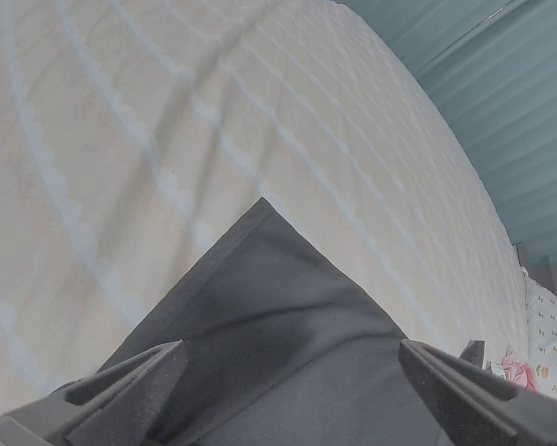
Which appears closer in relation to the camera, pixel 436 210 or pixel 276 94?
pixel 276 94

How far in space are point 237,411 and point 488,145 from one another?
5.198 feet

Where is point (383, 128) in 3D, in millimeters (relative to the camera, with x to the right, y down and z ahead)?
(204, -187, 418)

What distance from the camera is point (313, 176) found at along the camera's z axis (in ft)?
0.859

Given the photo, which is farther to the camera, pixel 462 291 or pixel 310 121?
pixel 462 291

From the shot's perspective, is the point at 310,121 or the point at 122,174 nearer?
the point at 122,174

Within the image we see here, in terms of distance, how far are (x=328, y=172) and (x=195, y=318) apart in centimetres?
21.5

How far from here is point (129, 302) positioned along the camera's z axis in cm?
13.6

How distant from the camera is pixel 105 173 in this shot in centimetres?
15.2

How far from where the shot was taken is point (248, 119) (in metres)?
0.243

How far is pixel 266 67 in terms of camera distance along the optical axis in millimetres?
298

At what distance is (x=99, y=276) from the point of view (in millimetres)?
131

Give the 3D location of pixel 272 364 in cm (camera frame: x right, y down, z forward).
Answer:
(-0.5, 10.5, 15.9)

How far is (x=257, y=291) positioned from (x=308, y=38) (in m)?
0.508

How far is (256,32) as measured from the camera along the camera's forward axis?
326mm

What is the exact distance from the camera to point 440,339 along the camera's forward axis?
28.7 centimetres

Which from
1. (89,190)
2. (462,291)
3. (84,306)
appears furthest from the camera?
(462,291)

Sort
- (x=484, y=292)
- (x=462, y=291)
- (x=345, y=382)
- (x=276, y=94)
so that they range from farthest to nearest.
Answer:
(x=484, y=292) > (x=462, y=291) > (x=276, y=94) > (x=345, y=382)

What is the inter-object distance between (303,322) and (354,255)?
0.103 meters

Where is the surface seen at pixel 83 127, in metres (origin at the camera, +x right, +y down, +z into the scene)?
(-0.161, -0.079, 0.154)

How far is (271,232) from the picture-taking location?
0.192m

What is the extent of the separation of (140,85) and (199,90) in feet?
0.195

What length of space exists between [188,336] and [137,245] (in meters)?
0.072
